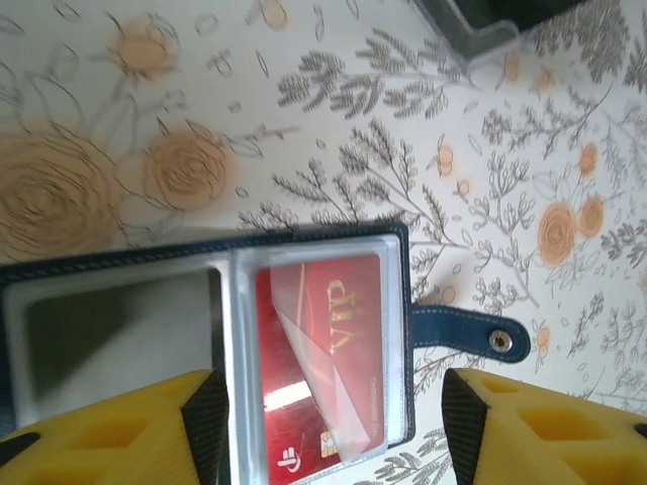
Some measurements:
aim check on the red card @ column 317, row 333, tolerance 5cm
yes

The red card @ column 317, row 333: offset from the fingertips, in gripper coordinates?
left: 0.5cm, down: 2.6cm, forward: 5.2cm

